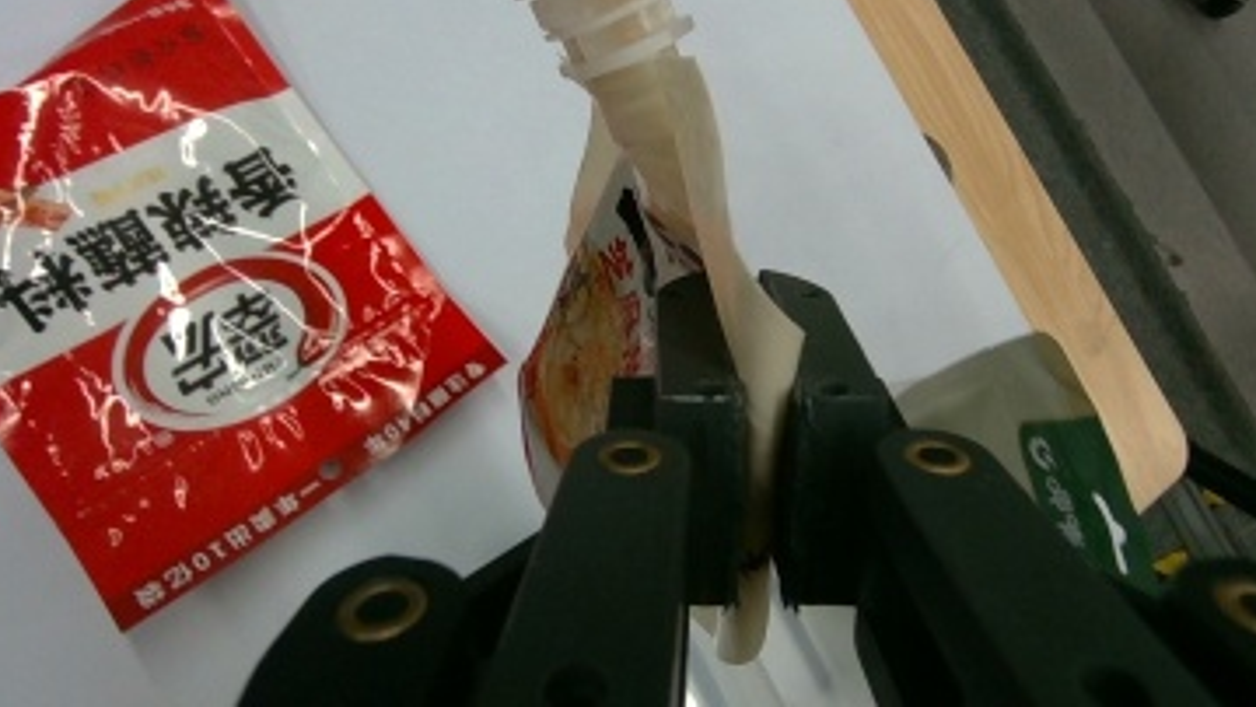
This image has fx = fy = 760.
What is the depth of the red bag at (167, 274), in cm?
28.7
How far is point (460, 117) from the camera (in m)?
0.360
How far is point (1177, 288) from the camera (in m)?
1.357
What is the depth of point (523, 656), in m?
0.048
